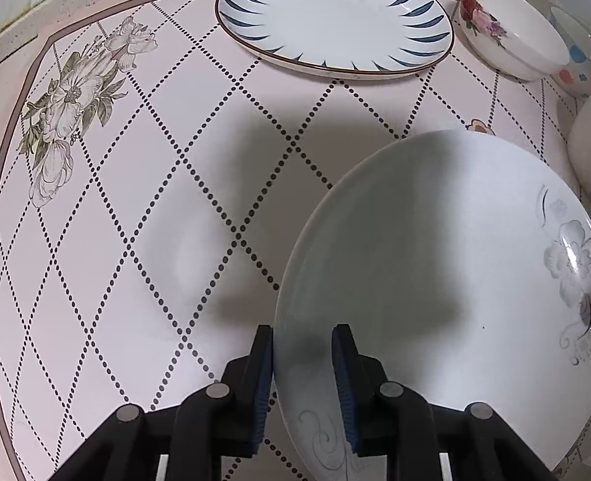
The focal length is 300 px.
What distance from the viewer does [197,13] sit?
18.8cm

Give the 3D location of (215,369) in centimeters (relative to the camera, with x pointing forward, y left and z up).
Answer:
(13.4, 4.0, -6.3)

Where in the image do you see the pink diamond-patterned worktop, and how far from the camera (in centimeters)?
[127,215], 15.1 centimeters

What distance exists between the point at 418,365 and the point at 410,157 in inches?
3.84

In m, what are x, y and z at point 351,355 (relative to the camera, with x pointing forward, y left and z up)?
(0.084, -0.017, -0.034)

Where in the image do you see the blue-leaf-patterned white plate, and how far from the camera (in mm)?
(335, 15), 187 mm

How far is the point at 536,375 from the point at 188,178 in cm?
23.1

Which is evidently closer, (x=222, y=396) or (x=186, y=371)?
(x=222, y=396)

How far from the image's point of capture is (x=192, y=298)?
142 millimetres

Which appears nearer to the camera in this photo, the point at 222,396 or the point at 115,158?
the point at 222,396

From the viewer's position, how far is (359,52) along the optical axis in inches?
6.97

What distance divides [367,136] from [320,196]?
0.047 m

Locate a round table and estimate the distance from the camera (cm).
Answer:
[113, 235], 14.9 cm

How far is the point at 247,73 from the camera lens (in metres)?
0.171

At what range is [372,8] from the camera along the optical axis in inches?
7.49

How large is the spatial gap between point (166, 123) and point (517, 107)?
0.257 m

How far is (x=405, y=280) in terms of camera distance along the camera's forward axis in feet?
0.418

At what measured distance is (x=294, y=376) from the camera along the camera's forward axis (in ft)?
0.316

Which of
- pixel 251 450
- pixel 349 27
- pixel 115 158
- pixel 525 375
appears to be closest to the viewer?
pixel 251 450

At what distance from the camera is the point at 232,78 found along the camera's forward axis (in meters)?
0.171
